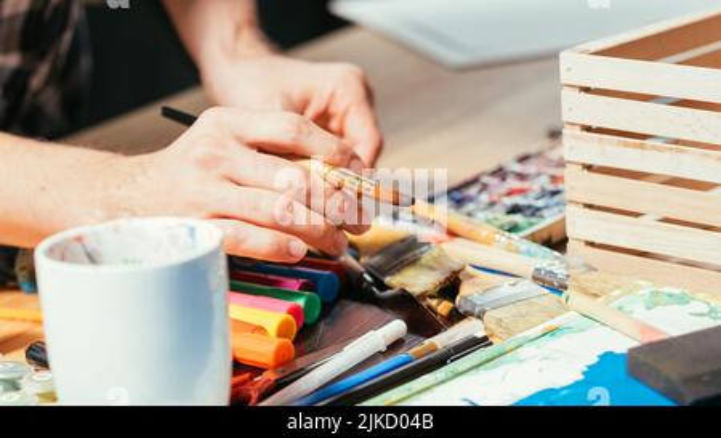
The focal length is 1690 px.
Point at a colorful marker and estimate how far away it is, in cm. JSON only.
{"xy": [306, 273], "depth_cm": 94.0}
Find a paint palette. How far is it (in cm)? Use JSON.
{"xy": [518, 196], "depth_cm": 105.6}
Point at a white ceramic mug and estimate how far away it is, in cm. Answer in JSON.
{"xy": [136, 313], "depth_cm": 73.8}
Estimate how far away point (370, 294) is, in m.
0.940
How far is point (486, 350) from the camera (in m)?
0.841
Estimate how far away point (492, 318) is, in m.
0.877
